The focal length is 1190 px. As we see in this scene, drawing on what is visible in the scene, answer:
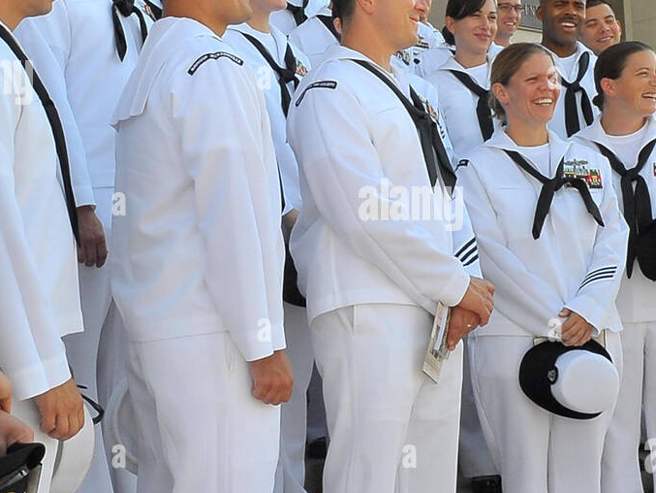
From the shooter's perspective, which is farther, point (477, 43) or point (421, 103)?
point (477, 43)

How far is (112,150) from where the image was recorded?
14.9 feet

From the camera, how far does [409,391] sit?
403 cm

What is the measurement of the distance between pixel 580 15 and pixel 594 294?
2659 millimetres

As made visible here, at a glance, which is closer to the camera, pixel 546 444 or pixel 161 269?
pixel 161 269

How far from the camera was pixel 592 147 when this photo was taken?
5290mm

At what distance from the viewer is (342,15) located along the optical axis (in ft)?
14.6

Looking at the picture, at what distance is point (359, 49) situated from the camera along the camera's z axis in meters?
4.43

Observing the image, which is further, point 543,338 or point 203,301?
point 543,338

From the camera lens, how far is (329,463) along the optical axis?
403 cm

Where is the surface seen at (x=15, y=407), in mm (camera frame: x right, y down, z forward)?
(-765, 395, 2975)

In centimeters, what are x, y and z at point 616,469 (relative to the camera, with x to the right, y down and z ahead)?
(124, 96, 503)

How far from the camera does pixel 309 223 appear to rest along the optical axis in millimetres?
4363

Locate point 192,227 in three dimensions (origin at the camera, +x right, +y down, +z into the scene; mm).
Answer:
(-405, -57, 3594)

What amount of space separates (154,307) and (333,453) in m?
0.87

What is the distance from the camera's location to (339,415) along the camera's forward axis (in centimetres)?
401

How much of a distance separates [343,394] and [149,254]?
849 millimetres

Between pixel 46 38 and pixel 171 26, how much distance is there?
3.12 ft

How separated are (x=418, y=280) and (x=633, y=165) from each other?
1792 mm

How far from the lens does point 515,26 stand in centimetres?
753

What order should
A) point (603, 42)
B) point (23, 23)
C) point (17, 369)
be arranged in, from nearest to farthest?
point (17, 369) → point (23, 23) → point (603, 42)

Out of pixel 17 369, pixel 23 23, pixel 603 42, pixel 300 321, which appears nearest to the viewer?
pixel 17 369

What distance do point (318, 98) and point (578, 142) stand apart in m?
1.67
